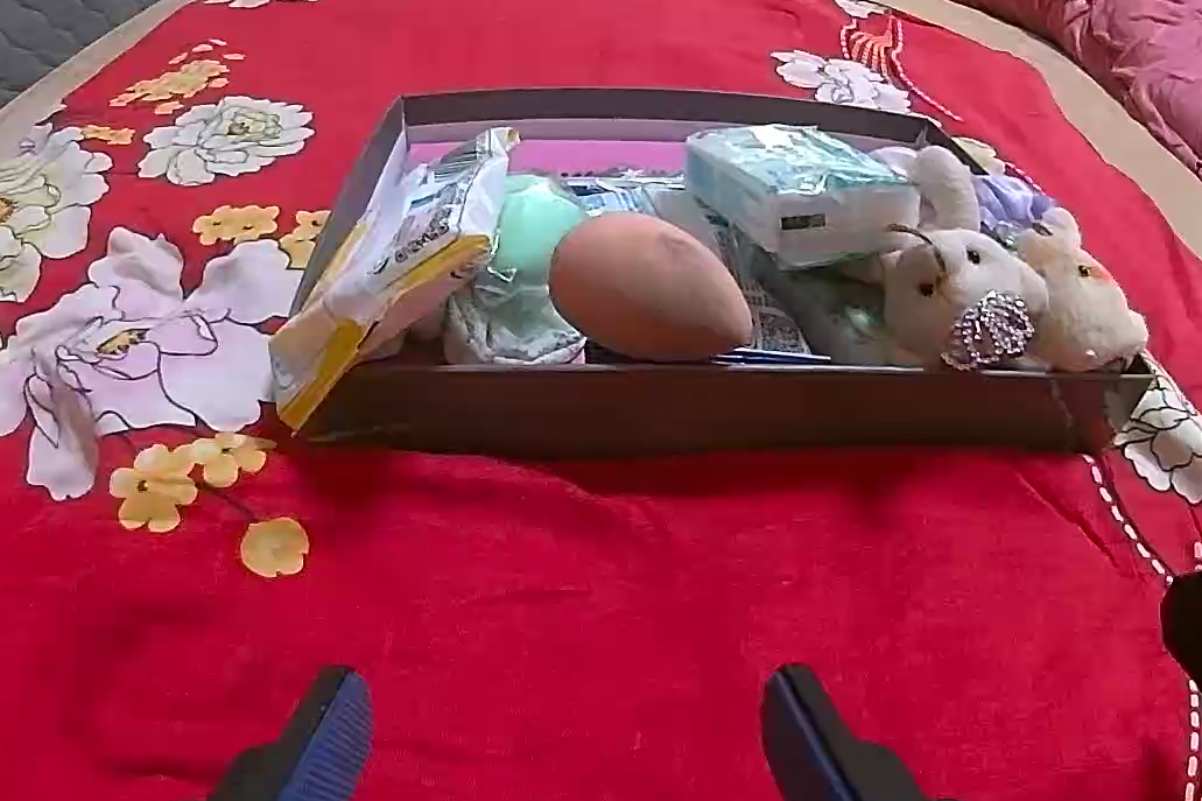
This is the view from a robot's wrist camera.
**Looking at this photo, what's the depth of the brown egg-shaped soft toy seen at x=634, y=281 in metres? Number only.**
0.176

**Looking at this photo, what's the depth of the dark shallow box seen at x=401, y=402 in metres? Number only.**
0.192

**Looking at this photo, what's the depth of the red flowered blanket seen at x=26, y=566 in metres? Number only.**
0.175

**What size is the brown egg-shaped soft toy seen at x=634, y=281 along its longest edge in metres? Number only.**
0.053

